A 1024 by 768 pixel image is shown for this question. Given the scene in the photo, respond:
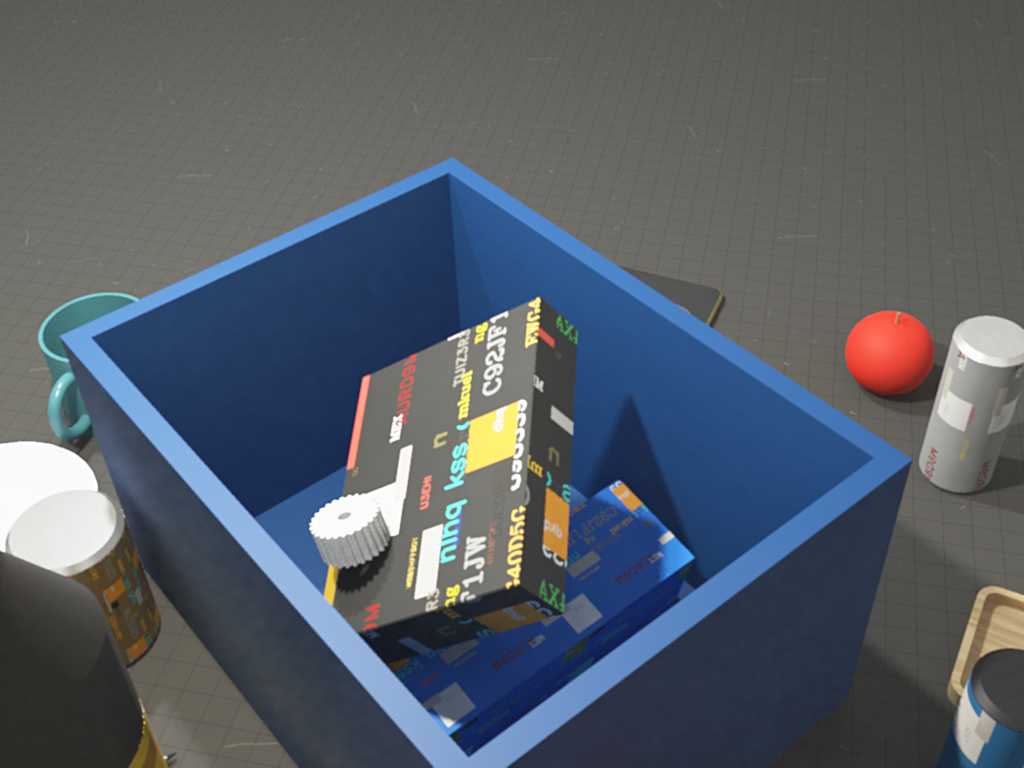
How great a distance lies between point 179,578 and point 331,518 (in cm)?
16.1

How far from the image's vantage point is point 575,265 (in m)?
0.793

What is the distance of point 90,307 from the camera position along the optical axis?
39.66 inches

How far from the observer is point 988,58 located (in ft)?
4.647

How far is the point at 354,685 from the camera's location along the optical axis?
0.567 metres

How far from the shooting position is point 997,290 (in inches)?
43.35

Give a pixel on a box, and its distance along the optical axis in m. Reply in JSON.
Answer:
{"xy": [464, 486], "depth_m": 0.686}

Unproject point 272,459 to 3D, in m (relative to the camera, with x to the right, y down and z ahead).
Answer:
(-0.176, 0.055, 0.902)

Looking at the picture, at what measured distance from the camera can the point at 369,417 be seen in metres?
0.782

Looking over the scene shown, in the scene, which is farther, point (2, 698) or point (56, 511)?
point (56, 511)

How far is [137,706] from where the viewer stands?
1.998ft

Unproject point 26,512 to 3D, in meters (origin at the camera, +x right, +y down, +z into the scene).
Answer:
(-0.311, 0.082, 0.788)

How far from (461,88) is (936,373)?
64.8 centimetres

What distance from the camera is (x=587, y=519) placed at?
31.53 inches

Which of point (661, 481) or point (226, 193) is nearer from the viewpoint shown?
point (661, 481)

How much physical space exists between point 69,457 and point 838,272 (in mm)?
684

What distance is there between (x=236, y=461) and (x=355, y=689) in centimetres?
34.5

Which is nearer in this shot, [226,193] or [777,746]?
[777,746]
